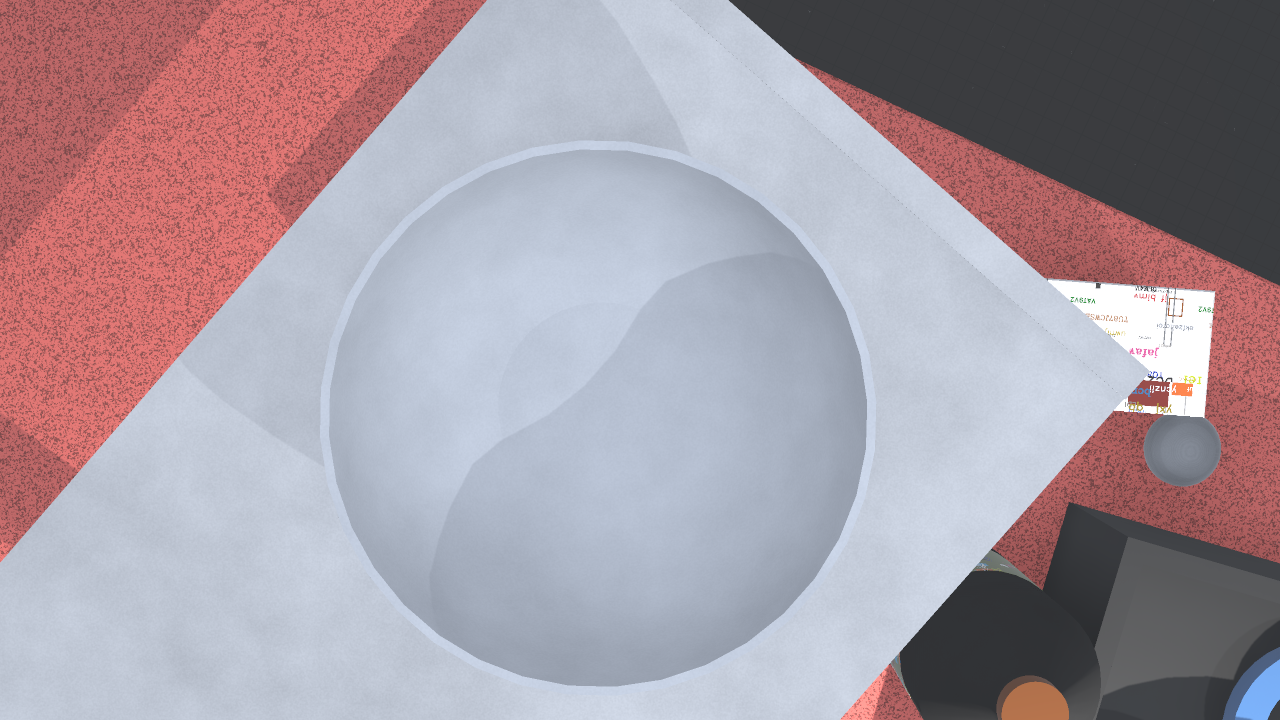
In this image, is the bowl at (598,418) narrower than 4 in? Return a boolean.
false
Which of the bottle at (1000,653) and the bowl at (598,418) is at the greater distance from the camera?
the bottle
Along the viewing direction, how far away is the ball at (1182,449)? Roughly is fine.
52 in
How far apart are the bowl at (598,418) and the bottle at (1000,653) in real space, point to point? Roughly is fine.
13 in
